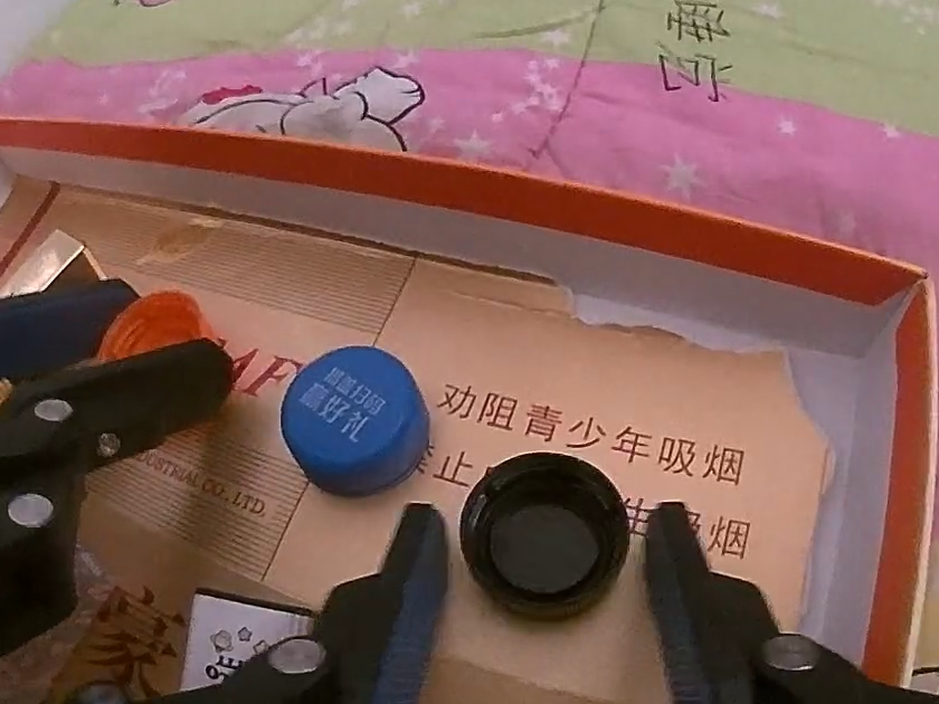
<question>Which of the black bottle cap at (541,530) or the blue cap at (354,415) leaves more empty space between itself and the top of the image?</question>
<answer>the black bottle cap</answer>
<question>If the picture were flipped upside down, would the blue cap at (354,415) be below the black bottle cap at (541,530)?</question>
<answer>yes</answer>
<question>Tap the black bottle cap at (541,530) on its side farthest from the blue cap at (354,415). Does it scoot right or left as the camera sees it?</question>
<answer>left</answer>
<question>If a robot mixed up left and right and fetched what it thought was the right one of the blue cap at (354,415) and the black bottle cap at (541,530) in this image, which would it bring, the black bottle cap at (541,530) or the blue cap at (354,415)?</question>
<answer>the blue cap</answer>
